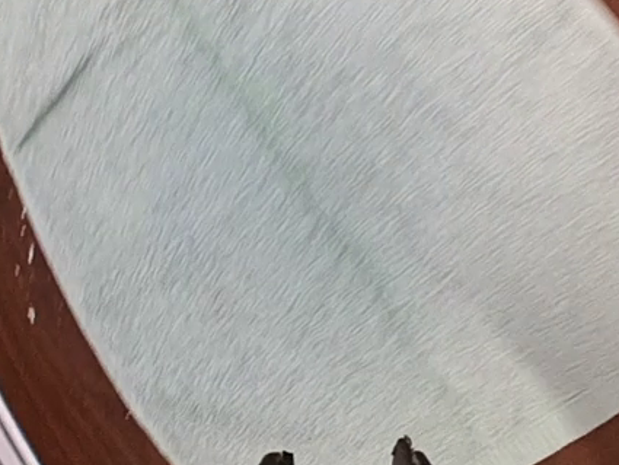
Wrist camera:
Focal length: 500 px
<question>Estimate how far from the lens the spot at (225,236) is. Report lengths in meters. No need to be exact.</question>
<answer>Somewhere near 0.19 m.</answer>
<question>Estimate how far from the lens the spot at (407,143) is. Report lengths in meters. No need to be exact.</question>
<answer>Somewhere near 0.17 m.</answer>
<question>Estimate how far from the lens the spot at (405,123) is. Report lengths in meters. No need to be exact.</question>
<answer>Somewhere near 0.17 m.</answer>
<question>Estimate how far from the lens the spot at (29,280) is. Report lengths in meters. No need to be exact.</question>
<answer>Somewhere near 0.24 m.</answer>
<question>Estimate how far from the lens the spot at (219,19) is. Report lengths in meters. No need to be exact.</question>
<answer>Somewhere near 0.19 m.</answer>
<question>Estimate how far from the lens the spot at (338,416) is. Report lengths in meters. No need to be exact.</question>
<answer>Somewhere near 0.18 m.</answer>
